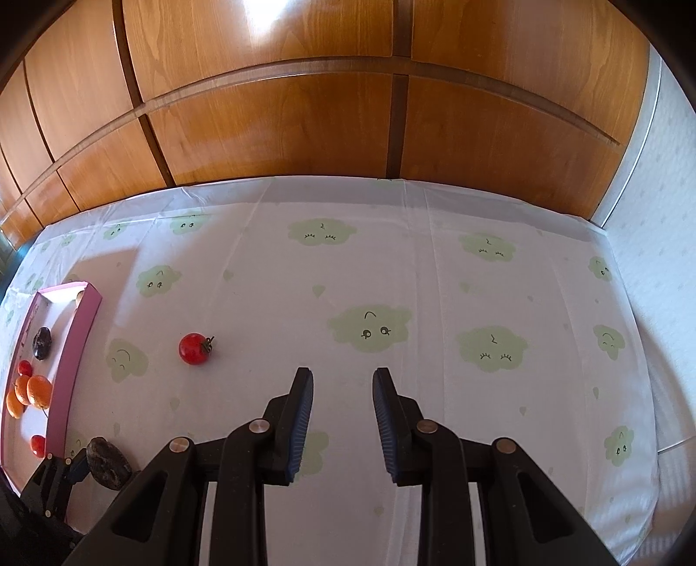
camera to the tomato at <195, 348> distance pls
Use metres. Tell me briefly. Answer: Roughly 0.182 m from the viewpoint.
Of the two, the spot at pixel <138, 326> and the spot at pixel <287, 487>, which is closest to the camera? Tell me briefly. Answer: Closer: the spot at pixel <287, 487>
Is the spot at pixel <447, 197> or the spot at pixel <548, 299> the nearer one? Answer in a sentence. Answer: The spot at pixel <548, 299> sits closer.
